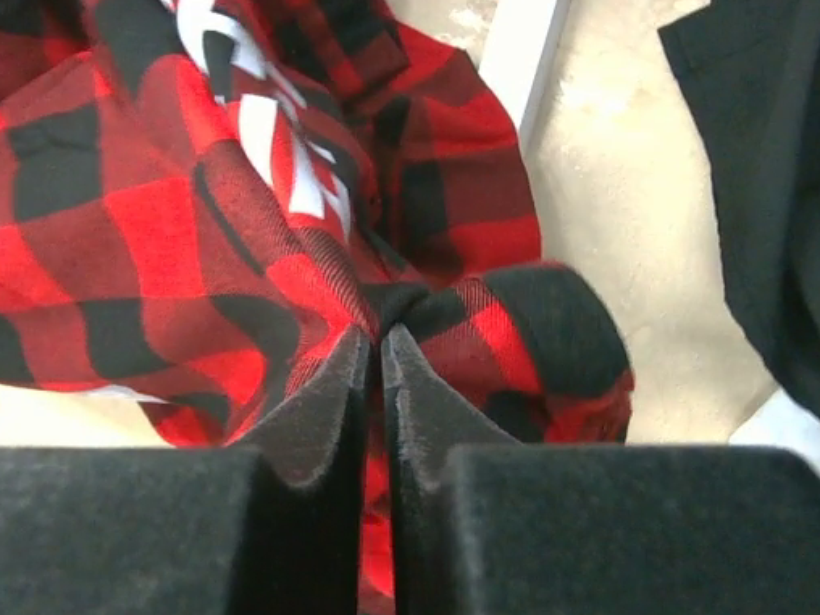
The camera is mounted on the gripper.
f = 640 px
Assuming grippers parked at each side edge of the image and the closer one picks things up, will the left gripper pick up the cloth @ (786,254)?
[A] yes [B] no

[B]

Suppose a sheet of paper hides the photo's left half. Would most of the cloth @ (786,254) be hidden?
[A] no [B] yes

[A]

